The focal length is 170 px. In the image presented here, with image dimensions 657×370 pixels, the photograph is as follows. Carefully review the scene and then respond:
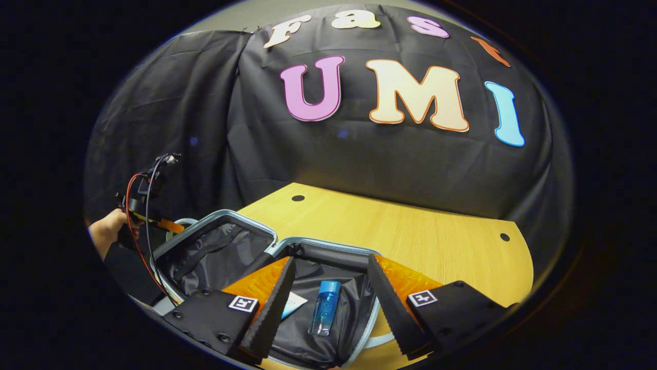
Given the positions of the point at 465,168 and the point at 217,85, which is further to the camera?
the point at 217,85

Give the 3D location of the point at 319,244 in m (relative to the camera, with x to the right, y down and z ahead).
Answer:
(-0.020, 0.129, 0.325)

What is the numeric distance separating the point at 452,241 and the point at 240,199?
107.1 cm

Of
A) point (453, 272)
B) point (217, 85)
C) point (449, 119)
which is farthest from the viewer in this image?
point (217, 85)

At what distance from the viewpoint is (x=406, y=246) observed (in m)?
0.397

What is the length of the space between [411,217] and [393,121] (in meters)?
0.390

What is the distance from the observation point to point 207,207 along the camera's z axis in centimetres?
72.4

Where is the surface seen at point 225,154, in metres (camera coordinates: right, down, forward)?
(-0.571, -0.219, 0.758)

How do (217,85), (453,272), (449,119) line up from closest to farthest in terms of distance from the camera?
1. (453,272)
2. (449,119)
3. (217,85)

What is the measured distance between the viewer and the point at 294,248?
0.338m

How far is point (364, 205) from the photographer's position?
2.018 ft

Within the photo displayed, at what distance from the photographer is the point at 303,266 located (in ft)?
1.066

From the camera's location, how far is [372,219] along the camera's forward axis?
0.529 metres

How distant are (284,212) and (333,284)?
364 millimetres

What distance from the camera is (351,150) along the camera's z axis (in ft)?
1.976

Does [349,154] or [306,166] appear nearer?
[349,154]

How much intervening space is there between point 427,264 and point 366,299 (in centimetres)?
20.3

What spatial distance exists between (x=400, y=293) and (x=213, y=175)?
0.938m

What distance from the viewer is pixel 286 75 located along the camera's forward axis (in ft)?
1.821

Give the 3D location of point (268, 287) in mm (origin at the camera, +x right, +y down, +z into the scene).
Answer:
(-40, 74, 87)

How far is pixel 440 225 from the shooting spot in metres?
0.471

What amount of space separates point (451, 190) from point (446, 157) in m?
0.148
